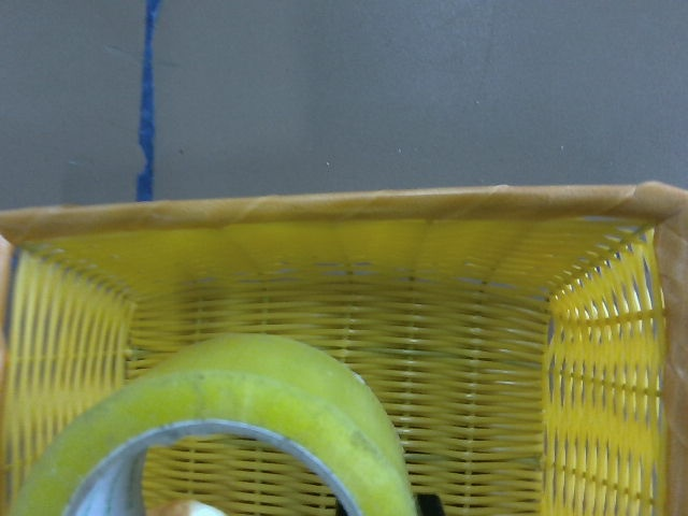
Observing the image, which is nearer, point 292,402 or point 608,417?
point 292,402

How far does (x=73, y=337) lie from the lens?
0.784 ft

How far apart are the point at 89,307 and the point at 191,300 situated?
0.048m

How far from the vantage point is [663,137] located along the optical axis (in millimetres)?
238

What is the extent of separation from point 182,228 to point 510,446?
178mm

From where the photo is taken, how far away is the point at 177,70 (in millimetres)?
280

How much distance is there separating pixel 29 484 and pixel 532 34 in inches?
10.71

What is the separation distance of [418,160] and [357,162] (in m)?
0.032

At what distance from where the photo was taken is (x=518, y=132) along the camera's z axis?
24.9 cm

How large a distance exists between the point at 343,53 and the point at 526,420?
207 millimetres

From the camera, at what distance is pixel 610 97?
24.3 centimetres

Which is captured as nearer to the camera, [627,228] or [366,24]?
[627,228]

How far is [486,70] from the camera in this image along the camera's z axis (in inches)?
9.97

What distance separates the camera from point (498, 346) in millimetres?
236

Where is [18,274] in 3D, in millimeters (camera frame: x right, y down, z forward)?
(-144, 8, 218)

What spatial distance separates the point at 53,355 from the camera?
0.757 ft

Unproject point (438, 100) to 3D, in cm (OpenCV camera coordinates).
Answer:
(4.8, -8.0, 25.6)

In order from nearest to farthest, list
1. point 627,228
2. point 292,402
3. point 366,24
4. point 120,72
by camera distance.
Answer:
point 292,402 → point 627,228 → point 366,24 → point 120,72

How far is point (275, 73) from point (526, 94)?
0.432 feet

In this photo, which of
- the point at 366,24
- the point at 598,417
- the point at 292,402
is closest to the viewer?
the point at 292,402

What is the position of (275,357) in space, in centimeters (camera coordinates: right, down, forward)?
(-1.8, 2.6, 12.5)

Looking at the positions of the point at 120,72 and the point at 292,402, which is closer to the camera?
the point at 292,402

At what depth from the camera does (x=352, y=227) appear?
7.87 inches
